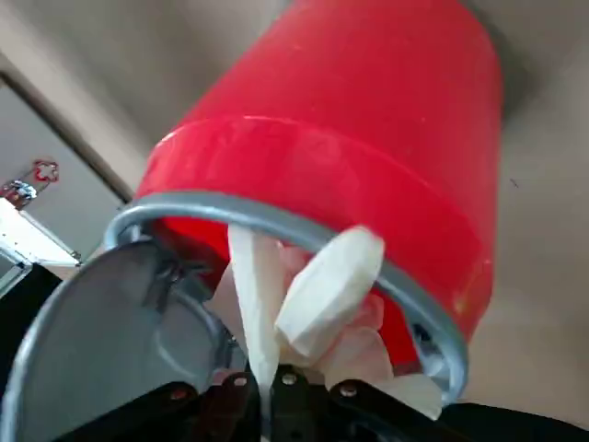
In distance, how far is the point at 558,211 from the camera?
299 millimetres

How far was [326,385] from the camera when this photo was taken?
11.9 cm

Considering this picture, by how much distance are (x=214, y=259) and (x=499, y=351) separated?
1.570 feet

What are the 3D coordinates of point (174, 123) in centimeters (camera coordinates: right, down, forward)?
(-13.4, -10.9, 39.2)

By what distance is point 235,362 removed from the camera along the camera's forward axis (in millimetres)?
192

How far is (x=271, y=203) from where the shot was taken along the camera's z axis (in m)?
0.106

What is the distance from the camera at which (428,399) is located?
0.458ft

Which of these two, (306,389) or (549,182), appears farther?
(549,182)

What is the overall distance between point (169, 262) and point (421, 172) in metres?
0.117

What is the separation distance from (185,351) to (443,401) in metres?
0.115

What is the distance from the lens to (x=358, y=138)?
0.379ft

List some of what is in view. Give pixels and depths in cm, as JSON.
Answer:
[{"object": "used disposable gloves", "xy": [317, 298], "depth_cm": 10.8}]

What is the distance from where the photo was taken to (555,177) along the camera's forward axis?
278 millimetres

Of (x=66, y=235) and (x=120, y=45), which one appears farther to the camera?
(x=66, y=235)

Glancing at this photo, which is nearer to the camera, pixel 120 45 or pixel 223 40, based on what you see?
pixel 223 40

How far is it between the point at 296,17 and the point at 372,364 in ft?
0.532

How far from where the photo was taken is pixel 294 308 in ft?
0.365

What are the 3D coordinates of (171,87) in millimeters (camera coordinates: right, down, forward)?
(-124, -135, 354)
